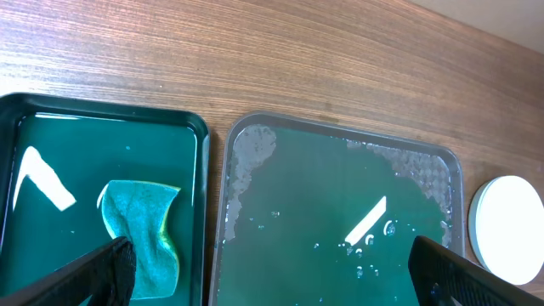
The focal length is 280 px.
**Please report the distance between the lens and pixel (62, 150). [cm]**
Roughly 27.6cm from the viewpoint.

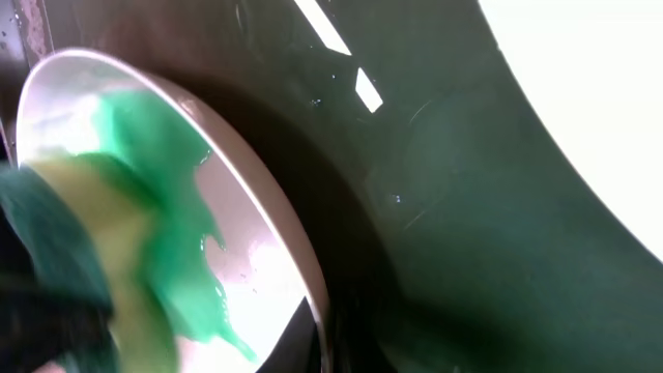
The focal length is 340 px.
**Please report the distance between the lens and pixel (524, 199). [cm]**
Roughly 6.6cm from the viewpoint.

